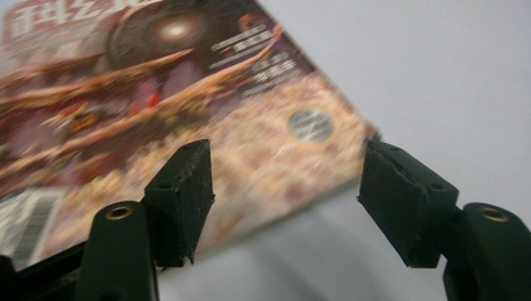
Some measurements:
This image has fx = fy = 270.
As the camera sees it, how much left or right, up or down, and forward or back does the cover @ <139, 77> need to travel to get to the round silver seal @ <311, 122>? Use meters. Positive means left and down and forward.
[-0.104, 0.031, -0.021]
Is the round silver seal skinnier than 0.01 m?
No
